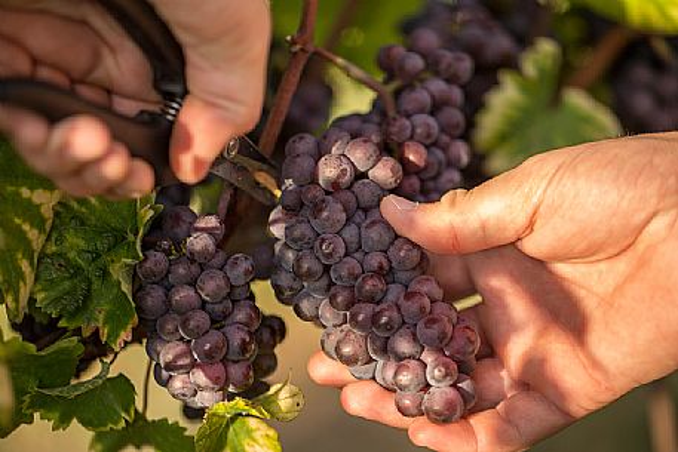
Operator: Along its longest axis, how long is the bunch of purple grapes seen at column 367, row 276? A rough figure will do. Reply in plain English.
Robot: Around 13 centimeters, longest side.
Operator: Would a 3 centimeters slot accommodate the purple grape seen at column 442, row 405 widthwise?
Robot: Yep
Operator: Find the depth of the bunch of purple grapes seen at column 367, row 276. A rough figure will do. Reply in plain English.
Robot: 61 centimeters, roughly.
